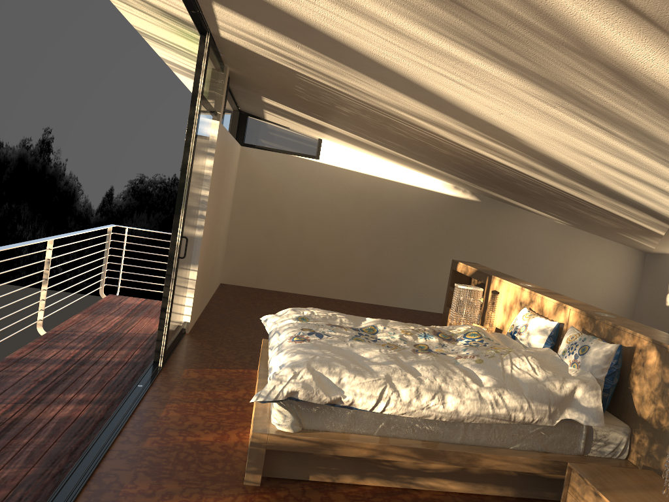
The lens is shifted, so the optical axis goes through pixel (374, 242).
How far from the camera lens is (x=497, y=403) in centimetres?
309

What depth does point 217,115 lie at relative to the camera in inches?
206

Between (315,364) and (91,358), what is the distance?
2157 mm

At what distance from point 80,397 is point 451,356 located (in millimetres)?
2283

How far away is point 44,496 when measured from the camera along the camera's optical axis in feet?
8.01

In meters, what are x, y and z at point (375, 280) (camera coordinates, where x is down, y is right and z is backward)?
(0.57, 0.02, -8.65)

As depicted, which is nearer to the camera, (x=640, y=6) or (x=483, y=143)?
(x=640, y=6)

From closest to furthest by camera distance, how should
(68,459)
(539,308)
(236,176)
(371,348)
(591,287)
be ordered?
1. (68,459)
2. (371,348)
3. (539,308)
4. (236,176)
5. (591,287)

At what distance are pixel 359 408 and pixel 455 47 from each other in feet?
6.08

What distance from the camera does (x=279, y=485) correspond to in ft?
9.41

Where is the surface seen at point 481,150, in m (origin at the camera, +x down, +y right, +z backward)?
(-0.83, 0.96, -5.19)

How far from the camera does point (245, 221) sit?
8.27 metres

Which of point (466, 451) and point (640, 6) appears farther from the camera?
point (466, 451)

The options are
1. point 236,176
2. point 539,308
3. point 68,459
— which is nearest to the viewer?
point 68,459

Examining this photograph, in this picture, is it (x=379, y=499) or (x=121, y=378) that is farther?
(x=121, y=378)

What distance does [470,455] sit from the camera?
118 inches

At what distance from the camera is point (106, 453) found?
2.89 m

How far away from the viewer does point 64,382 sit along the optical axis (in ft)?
12.2

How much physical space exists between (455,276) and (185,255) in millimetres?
3553

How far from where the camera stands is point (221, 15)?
3598 mm

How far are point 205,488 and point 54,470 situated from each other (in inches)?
26.9

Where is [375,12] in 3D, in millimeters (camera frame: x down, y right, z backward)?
(-1068, 6, -2687)

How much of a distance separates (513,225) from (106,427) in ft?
22.7
